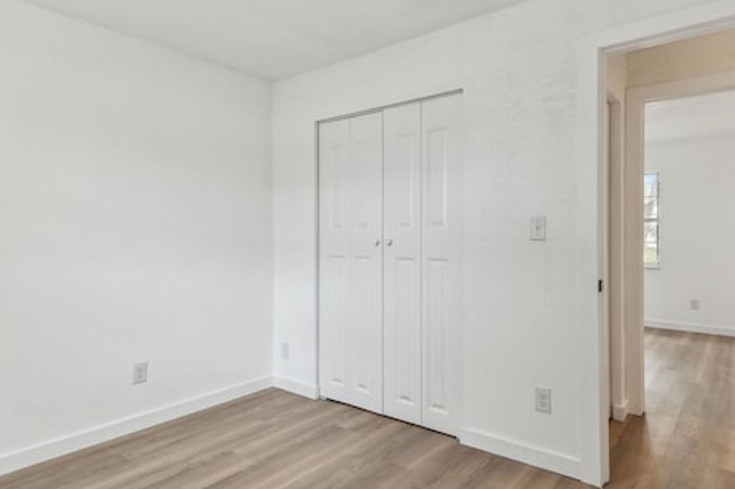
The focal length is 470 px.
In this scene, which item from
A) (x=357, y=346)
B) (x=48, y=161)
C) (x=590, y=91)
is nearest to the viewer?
(x=590, y=91)

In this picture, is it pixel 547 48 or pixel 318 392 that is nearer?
pixel 547 48

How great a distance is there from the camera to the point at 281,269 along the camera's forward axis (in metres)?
3.70

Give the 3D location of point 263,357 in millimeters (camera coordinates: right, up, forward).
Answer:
(-792, -876, 3692)

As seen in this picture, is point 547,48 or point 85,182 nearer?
point 547,48

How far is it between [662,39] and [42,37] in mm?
3061

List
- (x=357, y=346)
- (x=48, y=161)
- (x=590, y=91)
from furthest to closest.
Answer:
(x=357, y=346) > (x=48, y=161) > (x=590, y=91)

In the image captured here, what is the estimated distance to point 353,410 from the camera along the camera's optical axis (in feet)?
10.5

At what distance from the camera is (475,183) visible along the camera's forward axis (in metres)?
2.58

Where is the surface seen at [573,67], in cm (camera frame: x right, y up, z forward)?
(100, 85, 223)

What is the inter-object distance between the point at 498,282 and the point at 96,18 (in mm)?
2635

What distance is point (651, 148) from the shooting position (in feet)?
19.5

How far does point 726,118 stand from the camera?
472 centimetres

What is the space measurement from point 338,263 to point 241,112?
134 centimetres

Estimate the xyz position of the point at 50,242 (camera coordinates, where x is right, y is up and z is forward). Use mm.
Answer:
(-1677, 9, 2588)

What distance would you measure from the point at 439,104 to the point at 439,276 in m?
1.03

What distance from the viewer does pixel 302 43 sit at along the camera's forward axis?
2.98 metres

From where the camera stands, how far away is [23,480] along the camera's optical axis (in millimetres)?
2374

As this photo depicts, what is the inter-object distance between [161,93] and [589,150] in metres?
2.56

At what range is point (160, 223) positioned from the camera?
3052 millimetres

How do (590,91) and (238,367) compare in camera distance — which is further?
(238,367)

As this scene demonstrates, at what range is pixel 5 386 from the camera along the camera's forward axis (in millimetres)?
2444

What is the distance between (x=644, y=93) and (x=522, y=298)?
5.57 feet
